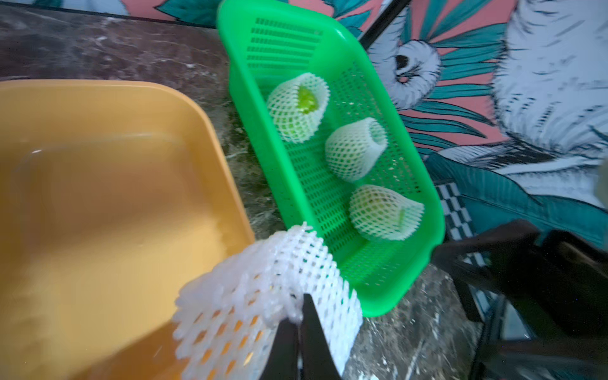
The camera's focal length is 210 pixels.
(1) What is the depth value of the green basket located at x=296, y=43?
Solution: 34.4 centimeters
(2) Please determine how far apart the spot at x=447, y=219 and the green basket located at x=296, y=43 are.
Solution: 46.2 centimeters
(3) Determine the additional camera distance of the spot at x=447, y=219 over the spot at x=273, y=150.
Solution: 27.4 centimeters
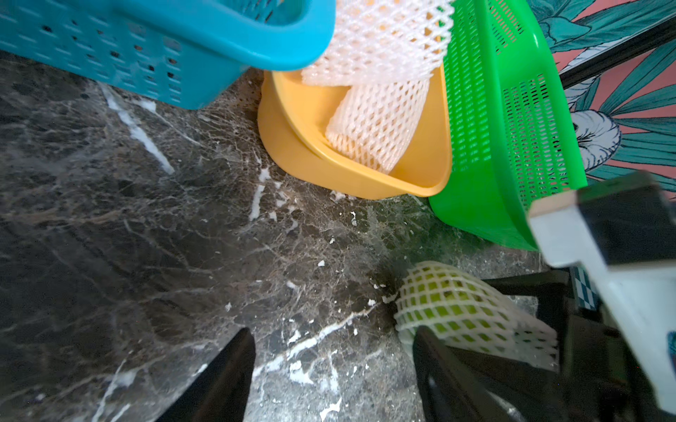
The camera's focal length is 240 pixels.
(4) What is the depth value of the spot at x=165, y=393?
Solution: 12.2 centimeters
(5) Please determine how far apart the spot at x=165, y=393 and the spot at x=587, y=363 are.
Solution: 21.2 centimeters
(6) Determine the additional camera distance of the spot at x=339, y=176 over the spot at x=176, y=22.
Solution: 9.8 centimeters
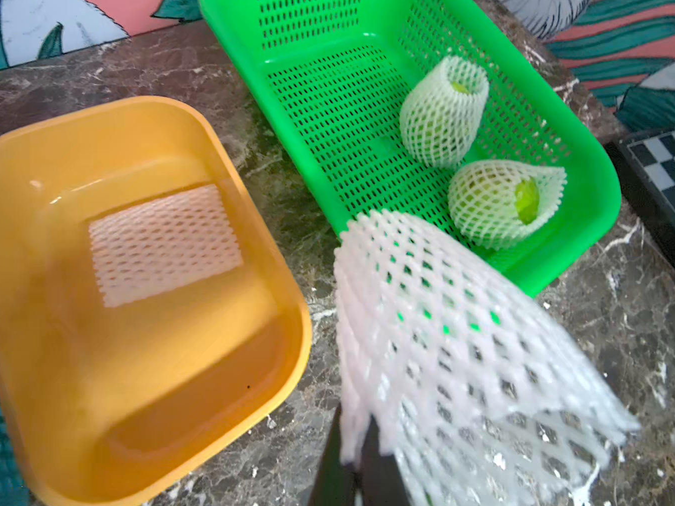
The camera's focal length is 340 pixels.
(7) What is the depth value of the spot at x=267, y=1?
Solution: 33.0 centimeters
(8) Please determine how far apart the spot at x=521, y=331 and the spot at x=187, y=68 are.
Solution: 40.6 centimeters
(9) Determine the additional camera distance of the spot at x=187, y=68 over the spot at x=23, y=485.
Solution: 16.0 centimeters
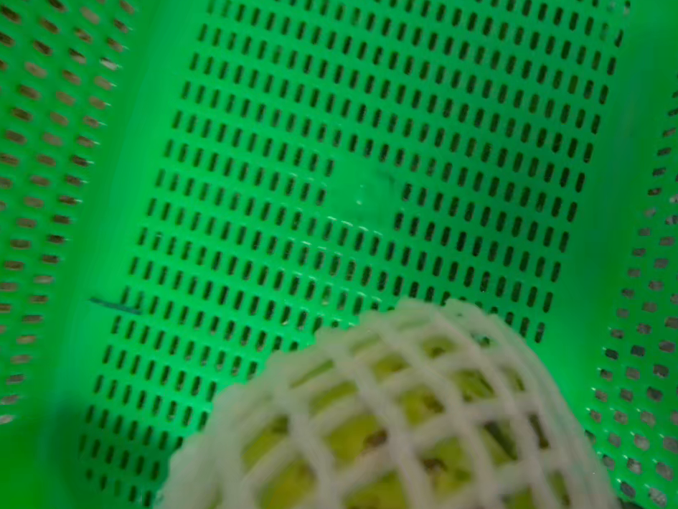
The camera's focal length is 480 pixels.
(10) What is the depth value of the spot at x=438, y=237?
Solution: 18.7 centimeters
(11) Please determine how far apart the spot at x=74, y=245 and the spot at x=354, y=260 are.
Solution: 10.4 centimeters
